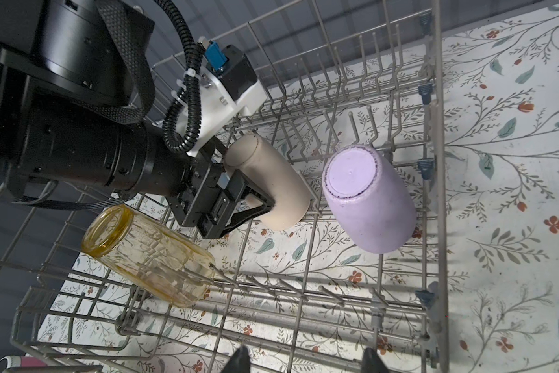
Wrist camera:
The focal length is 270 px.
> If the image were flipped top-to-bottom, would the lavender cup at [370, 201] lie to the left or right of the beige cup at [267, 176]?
right
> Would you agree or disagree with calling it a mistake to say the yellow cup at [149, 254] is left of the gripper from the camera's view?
disagree
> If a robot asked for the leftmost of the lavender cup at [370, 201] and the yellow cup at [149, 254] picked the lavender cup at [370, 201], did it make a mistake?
yes
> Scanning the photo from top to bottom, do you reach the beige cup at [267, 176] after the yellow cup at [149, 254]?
no
